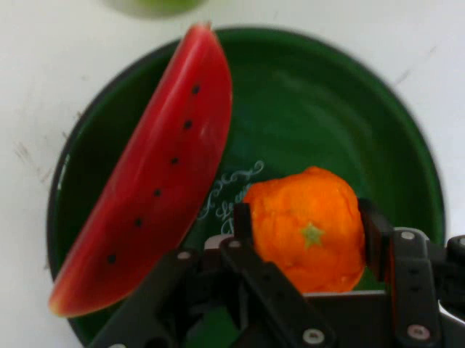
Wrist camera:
Question: Determine whether the orange fruit or the dark green plate is closer to the camera.
Answer: the orange fruit

Question: Next: overall length of the red watermelon slice.
Answer: ~5.5 inches

